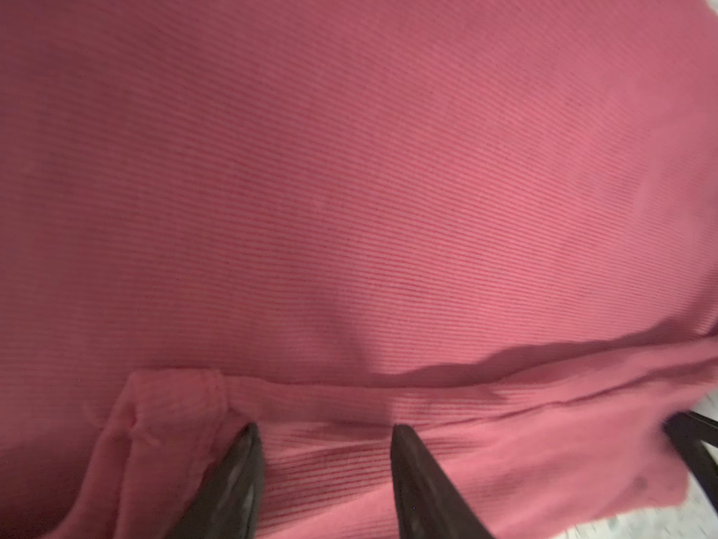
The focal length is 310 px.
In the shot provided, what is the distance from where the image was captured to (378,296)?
98 mm

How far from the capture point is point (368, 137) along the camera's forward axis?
81mm

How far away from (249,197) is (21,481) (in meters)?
0.091

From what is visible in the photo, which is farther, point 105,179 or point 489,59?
point 489,59

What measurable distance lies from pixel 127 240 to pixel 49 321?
0.026 metres

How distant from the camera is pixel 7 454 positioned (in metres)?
0.068

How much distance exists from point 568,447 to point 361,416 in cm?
10.8

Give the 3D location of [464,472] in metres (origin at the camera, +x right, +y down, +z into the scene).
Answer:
(0.043, 0.079, 0.132)

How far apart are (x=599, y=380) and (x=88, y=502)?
0.590 ft

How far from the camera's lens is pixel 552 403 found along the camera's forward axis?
5.21 inches

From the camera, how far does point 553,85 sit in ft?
0.308

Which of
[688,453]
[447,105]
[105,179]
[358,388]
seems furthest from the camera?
[688,453]

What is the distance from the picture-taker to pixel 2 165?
5.4cm

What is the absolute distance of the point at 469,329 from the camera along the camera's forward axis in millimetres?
114

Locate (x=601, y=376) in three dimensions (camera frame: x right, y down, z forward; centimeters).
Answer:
(9.8, 4.1, 13.5)

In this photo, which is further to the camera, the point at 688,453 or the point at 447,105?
the point at 688,453

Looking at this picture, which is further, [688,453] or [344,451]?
[688,453]

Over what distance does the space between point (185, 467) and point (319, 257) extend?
6.5 centimetres

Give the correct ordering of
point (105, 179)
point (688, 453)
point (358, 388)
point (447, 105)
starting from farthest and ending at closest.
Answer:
1. point (688, 453)
2. point (358, 388)
3. point (447, 105)
4. point (105, 179)

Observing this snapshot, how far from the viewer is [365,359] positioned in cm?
10.4

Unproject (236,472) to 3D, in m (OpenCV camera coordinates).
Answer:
(-0.029, 0.045, 0.071)

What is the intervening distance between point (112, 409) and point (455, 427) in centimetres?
11.3

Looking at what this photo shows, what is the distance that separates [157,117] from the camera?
0.206 feet
